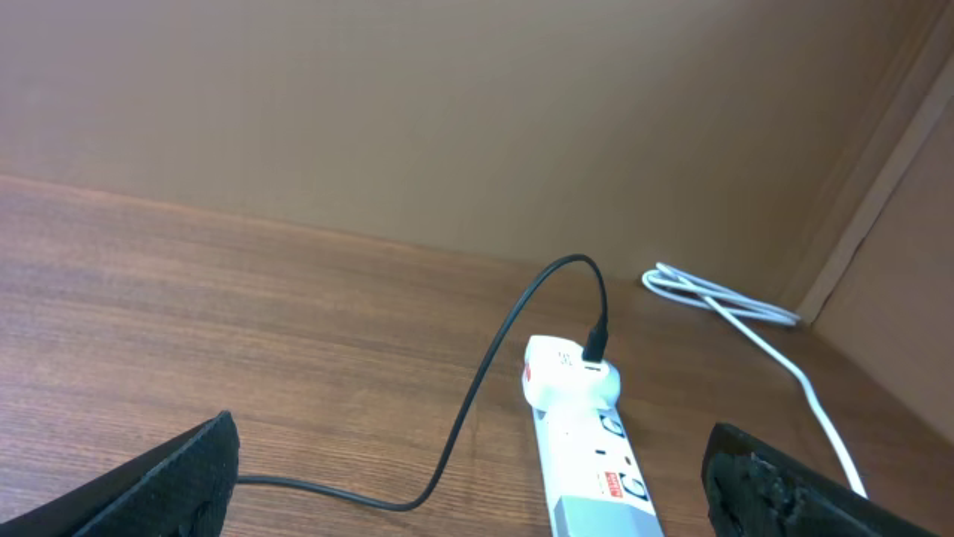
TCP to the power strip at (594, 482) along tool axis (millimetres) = 144
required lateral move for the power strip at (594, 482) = right
